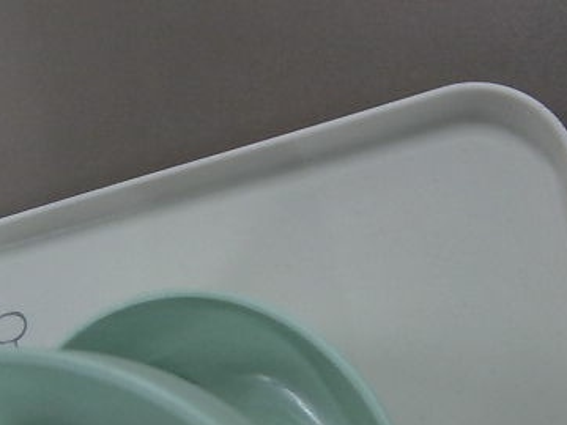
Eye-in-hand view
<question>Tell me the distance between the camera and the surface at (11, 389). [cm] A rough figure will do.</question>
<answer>20 centimeters.</answer>
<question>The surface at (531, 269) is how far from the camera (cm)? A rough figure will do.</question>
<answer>23 centimeters.</answer>
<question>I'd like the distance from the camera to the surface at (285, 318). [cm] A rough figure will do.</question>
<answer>26 centimeters.</answer>
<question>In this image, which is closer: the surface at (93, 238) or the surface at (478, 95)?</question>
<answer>The surface at (478, 95).</answer>
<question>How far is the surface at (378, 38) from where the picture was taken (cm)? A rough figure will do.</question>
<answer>26 centimeters.</answer>
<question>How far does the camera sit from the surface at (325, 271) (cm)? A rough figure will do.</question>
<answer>26 centimeters.</answer>
